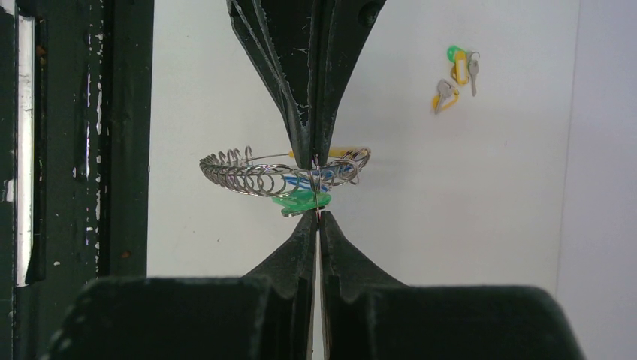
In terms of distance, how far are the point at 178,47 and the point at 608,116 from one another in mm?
679

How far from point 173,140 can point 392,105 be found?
27.4cm

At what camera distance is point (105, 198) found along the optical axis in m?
0.305

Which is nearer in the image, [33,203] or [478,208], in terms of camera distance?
[33,203]

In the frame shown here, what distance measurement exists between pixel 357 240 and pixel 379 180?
85 millimetres

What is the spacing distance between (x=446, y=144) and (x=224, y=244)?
0.340 meters

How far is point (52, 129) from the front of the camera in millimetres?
281

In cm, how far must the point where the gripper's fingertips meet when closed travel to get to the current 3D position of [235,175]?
5.8

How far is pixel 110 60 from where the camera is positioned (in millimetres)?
303

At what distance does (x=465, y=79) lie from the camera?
48.2 cm

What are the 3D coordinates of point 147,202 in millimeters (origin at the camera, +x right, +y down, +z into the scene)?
(-175, 22, 323)

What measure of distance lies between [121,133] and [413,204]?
0.365 m

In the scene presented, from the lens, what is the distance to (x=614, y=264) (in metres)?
0.540

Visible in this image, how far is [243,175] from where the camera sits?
177 mm

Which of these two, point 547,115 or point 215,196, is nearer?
point 215,196

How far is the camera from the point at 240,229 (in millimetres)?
358

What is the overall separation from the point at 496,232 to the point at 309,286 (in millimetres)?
554

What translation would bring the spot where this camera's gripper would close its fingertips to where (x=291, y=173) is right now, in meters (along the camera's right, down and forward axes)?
(-0.013, -0.020, 0.013)

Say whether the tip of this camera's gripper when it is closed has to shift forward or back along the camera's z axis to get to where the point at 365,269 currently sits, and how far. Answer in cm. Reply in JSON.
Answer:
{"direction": "back", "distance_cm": 6.6}

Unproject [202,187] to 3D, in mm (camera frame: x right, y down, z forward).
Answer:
(-125, 7, 338)

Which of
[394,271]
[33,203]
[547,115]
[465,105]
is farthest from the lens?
[547,115]

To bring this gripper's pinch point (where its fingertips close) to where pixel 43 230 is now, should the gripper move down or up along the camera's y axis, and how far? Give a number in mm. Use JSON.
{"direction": "down", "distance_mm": 28}

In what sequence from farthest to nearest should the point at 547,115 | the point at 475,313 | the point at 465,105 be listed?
the point at 547,115 > the point at 465,105 > the point at 475,313

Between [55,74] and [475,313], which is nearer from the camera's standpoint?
[475,313]

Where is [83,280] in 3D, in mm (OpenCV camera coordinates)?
(-220, 93, 296)

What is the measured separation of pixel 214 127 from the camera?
0.340 m

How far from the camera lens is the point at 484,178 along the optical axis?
1.691 ft
